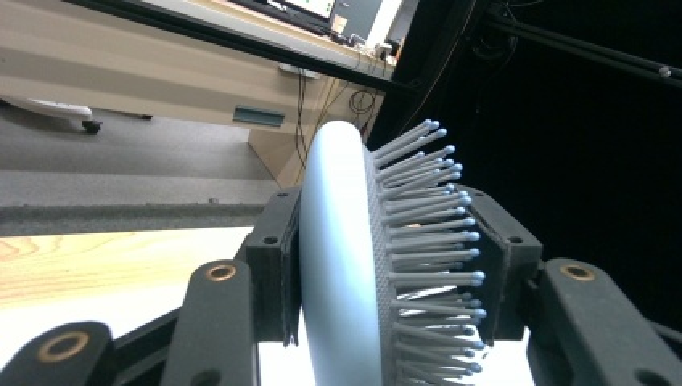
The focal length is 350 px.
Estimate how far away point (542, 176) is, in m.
1.14
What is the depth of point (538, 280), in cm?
7.6
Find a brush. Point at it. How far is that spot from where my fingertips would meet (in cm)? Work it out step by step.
Where the fingertips would meet: pixel (371, 216), depth: about 11.4 cm
Brush: pixel (380, 335), depth: about 7.0 cm
Forward = object depth - fingertip depth = 7.0 - 11.4 = -4.4 cm
Right of the fingertips: about -0.2 cm
Down from the fingertips: about 2.1 cm
Total distance = sqrt(forward^2 + right^2 + down^2) = sqrt((-4.4)^2 + (-0.2)^2 + 2.1^2) = 4.9 cm
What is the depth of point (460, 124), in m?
1.38
